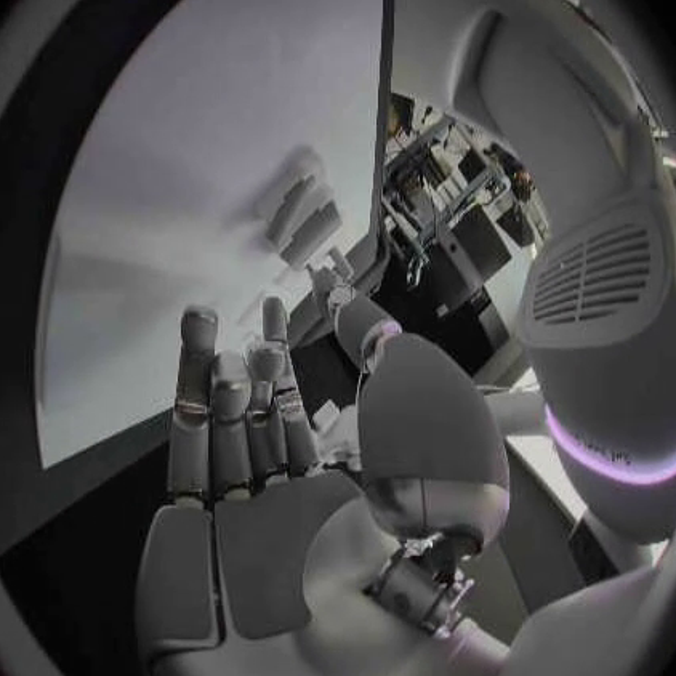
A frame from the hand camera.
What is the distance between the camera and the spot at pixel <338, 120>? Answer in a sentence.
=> The spot at pixel <338, 120> sits about 0.127 m away.
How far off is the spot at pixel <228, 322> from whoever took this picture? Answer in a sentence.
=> That's 0.235 m.
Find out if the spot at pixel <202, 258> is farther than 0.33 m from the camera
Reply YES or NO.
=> NO
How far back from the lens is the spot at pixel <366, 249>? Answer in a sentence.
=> Its depth is about 0.505 m.
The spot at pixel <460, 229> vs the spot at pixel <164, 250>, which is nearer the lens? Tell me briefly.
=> The spot at pixel <164, 250>, I think.
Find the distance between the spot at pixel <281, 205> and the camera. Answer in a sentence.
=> It's 0.150 m away.
